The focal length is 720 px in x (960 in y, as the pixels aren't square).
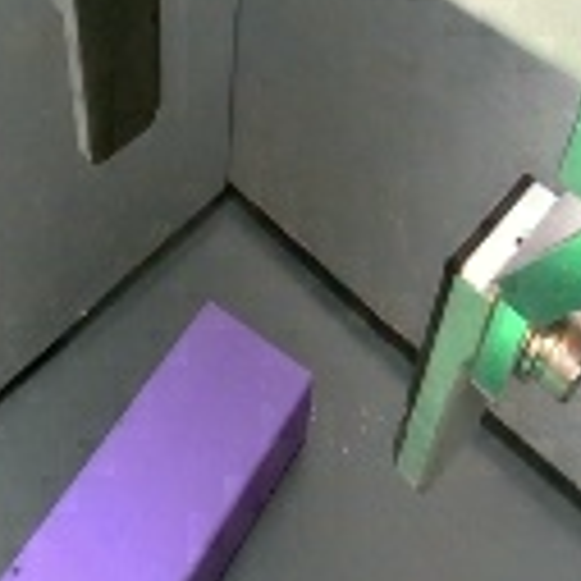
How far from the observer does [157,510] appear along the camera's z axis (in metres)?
0.274

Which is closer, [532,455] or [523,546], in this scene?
[523,546]

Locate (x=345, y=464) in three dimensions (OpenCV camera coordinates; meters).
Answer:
(0.025, 0.061, 0.334)

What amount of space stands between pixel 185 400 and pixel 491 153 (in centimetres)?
16.9

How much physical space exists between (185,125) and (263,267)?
0.072 m

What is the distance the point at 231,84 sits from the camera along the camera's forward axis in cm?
41.7

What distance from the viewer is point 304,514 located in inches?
12.51

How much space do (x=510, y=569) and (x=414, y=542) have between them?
0.136 feet

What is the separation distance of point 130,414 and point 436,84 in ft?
0.630

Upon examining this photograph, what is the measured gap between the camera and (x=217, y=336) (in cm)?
32.1

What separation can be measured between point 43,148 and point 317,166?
141mm

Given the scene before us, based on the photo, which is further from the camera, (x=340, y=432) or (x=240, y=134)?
(x=240, y=134)

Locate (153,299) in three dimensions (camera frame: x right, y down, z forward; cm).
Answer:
(-7.3, 0.4, 37.6)

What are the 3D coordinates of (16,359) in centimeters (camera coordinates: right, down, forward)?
(-13.3, 2.4, 33.5)

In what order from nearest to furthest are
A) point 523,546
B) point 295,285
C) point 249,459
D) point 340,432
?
point 249,459 < point 523,546 < point 340,432 < point 295,285

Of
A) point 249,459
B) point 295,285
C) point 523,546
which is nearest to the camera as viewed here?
point 249,459

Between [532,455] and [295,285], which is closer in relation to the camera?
[532,455]

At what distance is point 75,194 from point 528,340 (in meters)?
0.283

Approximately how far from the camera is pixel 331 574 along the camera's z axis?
30.4cm

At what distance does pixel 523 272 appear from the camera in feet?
0.368

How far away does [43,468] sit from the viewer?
318mm

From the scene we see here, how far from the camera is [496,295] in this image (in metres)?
0.115

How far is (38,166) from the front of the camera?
0.346m
